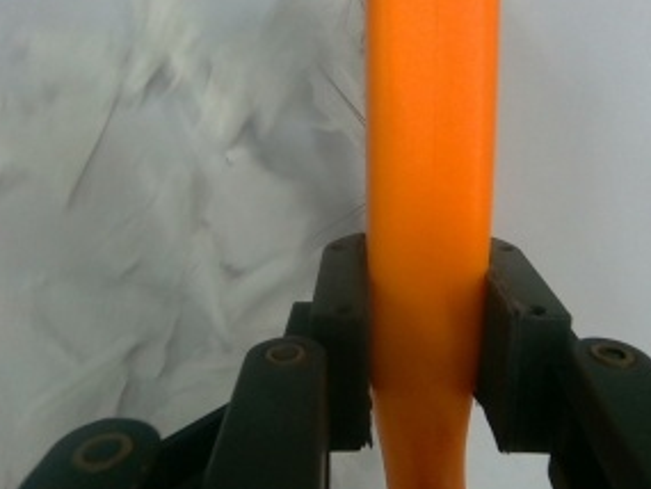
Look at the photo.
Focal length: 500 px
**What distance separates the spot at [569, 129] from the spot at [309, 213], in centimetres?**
11.1 centimetres

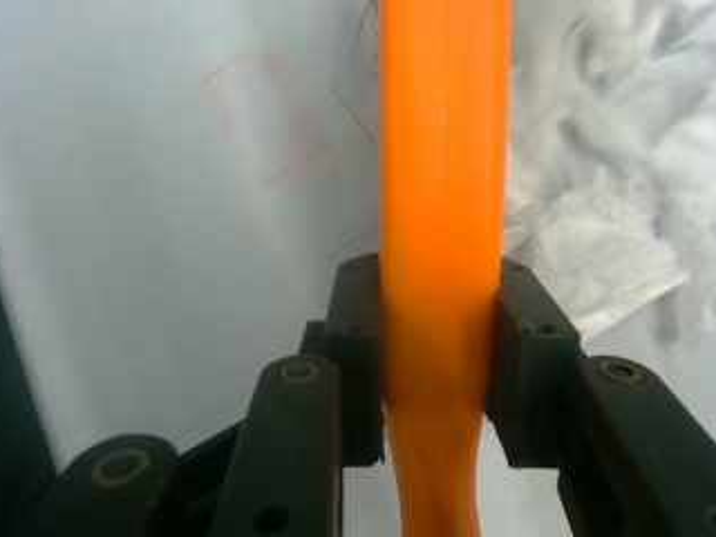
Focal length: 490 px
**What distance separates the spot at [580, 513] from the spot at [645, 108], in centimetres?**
14.9 centimetres

